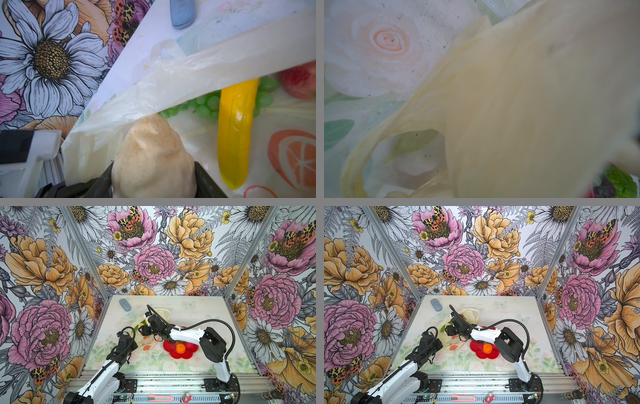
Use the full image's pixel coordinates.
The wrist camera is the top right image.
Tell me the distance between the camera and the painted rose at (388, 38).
The estimated depth of the painted rose at (388, 38) from the camera is 12.4 cm.

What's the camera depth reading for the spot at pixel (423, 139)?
Along the camera's viewing axis, the spot at pixel (423, 139) is 12.3 cm out.

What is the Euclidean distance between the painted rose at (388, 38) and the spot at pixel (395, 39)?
The Euclidean distance from the painted rose at (388, 38) to the spot at pixel (395, 39) measures 0.6 cm.

